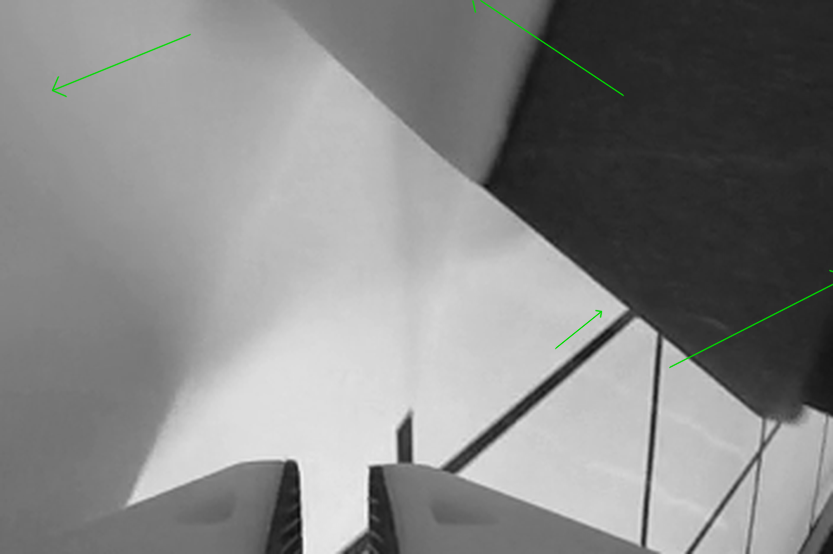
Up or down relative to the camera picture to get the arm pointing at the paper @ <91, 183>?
Nudge it up.

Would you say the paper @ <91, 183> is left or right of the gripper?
The paper @ <91, 183>? left.

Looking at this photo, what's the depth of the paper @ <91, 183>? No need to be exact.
The depth is 4 inches.

